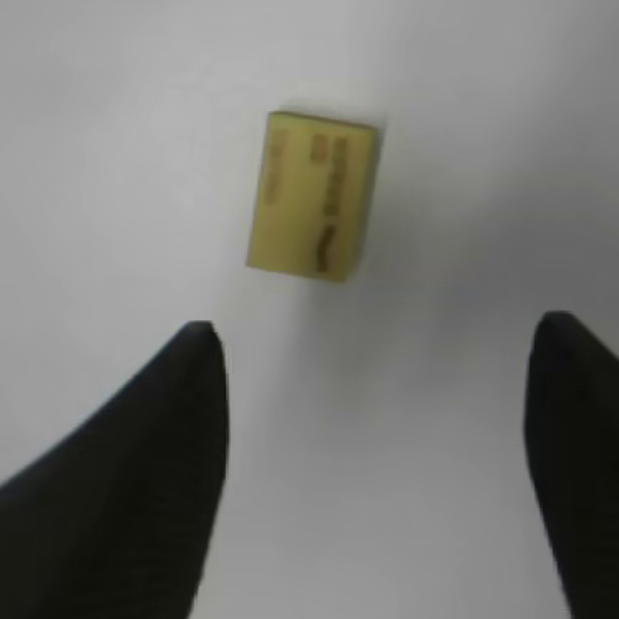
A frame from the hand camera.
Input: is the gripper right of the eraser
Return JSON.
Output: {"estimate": true}
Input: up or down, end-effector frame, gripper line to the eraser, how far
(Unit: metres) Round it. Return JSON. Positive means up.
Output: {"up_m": 0.02}
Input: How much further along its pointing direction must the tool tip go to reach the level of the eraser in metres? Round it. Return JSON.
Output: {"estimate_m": 0.04}
